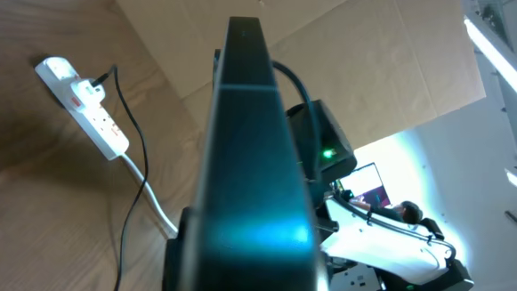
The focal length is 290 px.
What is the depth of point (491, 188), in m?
3.464
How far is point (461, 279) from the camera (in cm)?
33.5
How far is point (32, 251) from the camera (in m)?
0.370
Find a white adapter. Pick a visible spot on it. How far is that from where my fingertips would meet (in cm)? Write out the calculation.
Where the fingertips would meet: at (231, 258), depth ≈ 9.5 cm
White adapter: at (81, 96), depth ≈ 49.0 cm
Forward = object depth − fingertip depth = 49.0 − 9.5 = 39.5 cm
Right of the fingertips ≈ -26.0 cm
Down from the fingertips ≈ -13.5 cm
Straight-line distance = √(forward² + right² + down²) = √(39.5² + (-26.0)² + (-13.5)²) = 49.2 cm
